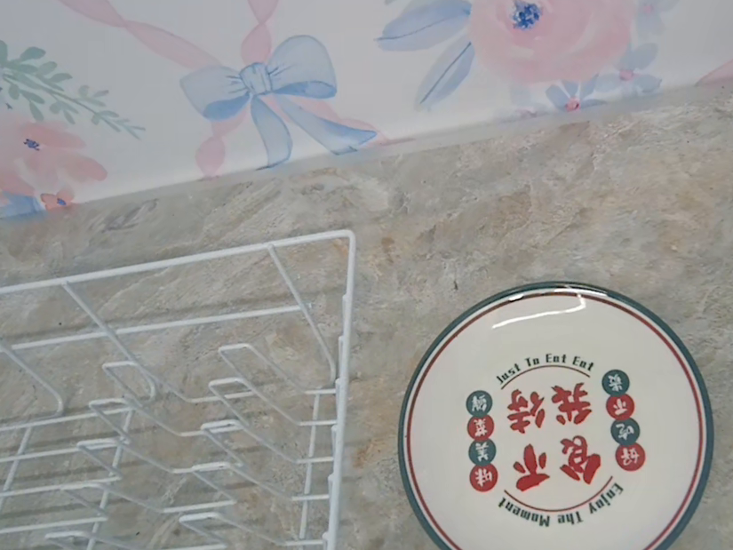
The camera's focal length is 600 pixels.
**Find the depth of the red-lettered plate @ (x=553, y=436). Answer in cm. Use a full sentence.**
From the viewpoint of this photo, the red-lettered plate @ (x=553, y=436) is 37.3 cm away.

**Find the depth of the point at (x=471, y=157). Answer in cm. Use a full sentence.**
The estimated depth of the point at (x=471, y=157) from the camera is 56.0 cm.

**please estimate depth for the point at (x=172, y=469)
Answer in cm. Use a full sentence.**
The point at (x=172, y=469) has a depth from the camera of 43.7 cm.

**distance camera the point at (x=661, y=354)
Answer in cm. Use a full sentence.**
Along the camera's viewing axis, the point at (x=661, y=354) is 36.3 cm out.

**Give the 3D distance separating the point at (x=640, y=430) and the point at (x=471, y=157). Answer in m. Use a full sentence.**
Taking depth into account, the point at (x=640, y=430) and the point at (x=471, y=157) are 0.296 m apart.

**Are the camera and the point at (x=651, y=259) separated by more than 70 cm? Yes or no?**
no

